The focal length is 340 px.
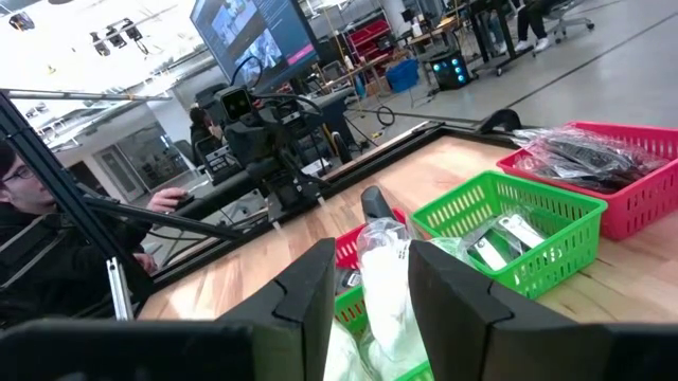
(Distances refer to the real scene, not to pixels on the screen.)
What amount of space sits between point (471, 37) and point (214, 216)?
5.232 metres

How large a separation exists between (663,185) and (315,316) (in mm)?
348

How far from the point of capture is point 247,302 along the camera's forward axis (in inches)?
2.57

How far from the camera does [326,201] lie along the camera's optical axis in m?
0.734

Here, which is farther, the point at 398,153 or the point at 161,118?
the point at 161,118

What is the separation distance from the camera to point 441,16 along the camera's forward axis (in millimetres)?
4719

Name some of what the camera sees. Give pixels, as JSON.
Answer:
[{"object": "white lumps", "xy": [387, 286]}]

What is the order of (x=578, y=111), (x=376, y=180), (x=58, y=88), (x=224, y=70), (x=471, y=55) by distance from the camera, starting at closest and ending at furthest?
(x=376, y=180), (x=224, y=70), (x=578, y=111), (x=58, y=88), (x=471, y=55)

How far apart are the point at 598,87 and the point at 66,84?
5582mm

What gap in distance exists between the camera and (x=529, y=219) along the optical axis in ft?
1.150

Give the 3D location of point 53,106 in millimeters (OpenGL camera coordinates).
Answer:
(-3458, 1040, -4103)

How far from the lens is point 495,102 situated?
3602 mm

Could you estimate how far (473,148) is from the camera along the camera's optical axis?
24.65 inches

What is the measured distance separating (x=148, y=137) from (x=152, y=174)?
50.3 cm

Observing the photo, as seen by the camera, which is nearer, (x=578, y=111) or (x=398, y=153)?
(x=398, y=153)

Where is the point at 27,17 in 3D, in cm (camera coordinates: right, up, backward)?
(-348.7, 195.4, -380.5)

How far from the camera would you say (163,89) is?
4.492 metres

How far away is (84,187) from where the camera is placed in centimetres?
65.1
